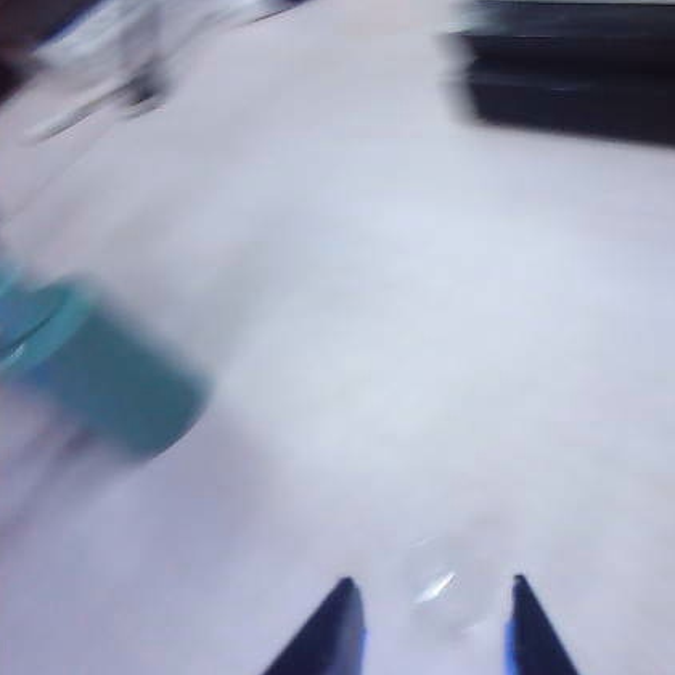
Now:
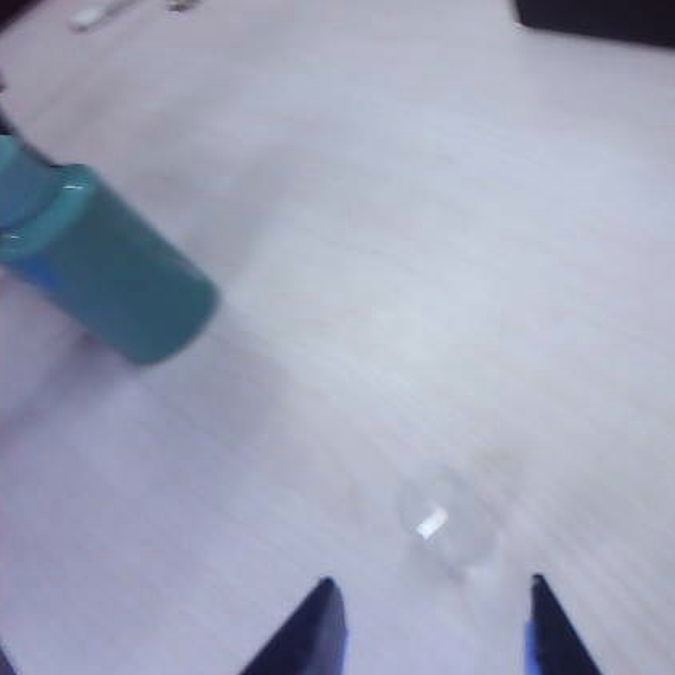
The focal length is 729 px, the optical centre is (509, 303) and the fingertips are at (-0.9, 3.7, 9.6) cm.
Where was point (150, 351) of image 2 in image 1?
[147, 445]
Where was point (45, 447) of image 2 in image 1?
[47, 542]
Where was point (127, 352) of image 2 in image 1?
[125, 448]
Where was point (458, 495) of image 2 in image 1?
[454, 558]
